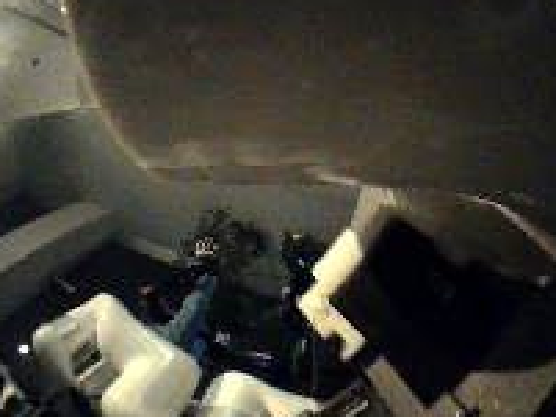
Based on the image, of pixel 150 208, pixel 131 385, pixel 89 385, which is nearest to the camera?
pixel 131 385

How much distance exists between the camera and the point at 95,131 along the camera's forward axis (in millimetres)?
1907

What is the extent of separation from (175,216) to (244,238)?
85.8 centimetres

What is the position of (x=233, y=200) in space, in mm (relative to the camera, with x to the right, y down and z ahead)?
(-427, -85, 2011)

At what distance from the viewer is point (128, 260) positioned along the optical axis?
2345 mm

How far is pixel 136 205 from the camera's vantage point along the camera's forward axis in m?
2.266

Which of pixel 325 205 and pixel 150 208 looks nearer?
pixel 325 205

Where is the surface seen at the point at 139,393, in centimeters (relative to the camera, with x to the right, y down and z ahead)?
(-15.3, 21.0, 14.9)

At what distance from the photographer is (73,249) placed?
5.978 feet

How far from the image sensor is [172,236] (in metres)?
2.370

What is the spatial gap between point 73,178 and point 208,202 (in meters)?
2.396

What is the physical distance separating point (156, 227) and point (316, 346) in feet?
8.314

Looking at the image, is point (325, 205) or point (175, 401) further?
point (325, 205)

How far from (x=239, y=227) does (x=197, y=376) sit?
6.247 feet

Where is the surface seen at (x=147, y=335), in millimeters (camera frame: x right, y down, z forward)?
(-188, 185, 237)

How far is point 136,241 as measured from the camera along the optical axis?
2551mm

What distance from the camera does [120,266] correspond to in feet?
7.234

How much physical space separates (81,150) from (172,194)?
163.1cm

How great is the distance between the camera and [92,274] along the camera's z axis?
190.4 centimetres

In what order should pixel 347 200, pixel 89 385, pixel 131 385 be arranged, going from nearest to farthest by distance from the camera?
pixel 131 385, pixel 89 385, pixel 347 200

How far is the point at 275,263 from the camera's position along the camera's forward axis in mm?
2244

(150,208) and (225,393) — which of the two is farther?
(150,208)

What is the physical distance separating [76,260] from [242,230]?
2.234m
